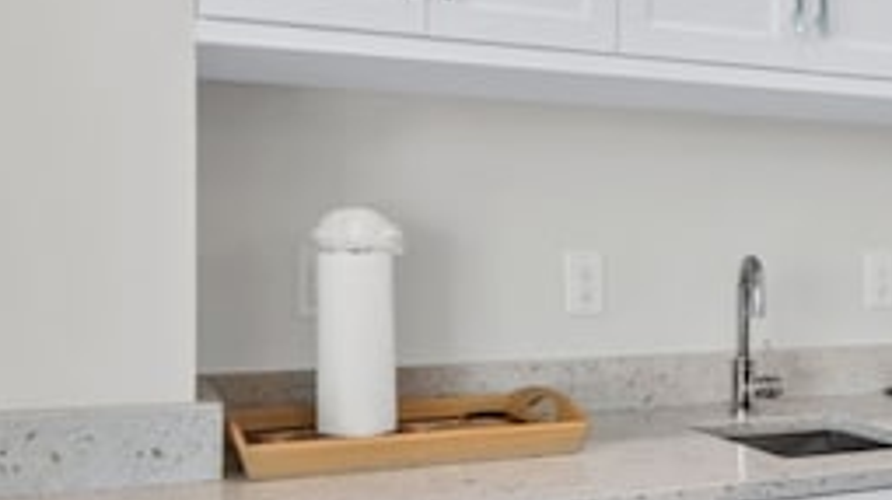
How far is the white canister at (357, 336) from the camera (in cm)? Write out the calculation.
Edge pixels: (357, 206), (357, 438)
Real size ≈ 34.0 cm
Apparent size = 438 − 206 = 232 px
Focal length ≈ 1080 px
Depth = focal length × real size ÷ apparent size = 1080 × 34.0 ÷ 232 = 158.3 cm
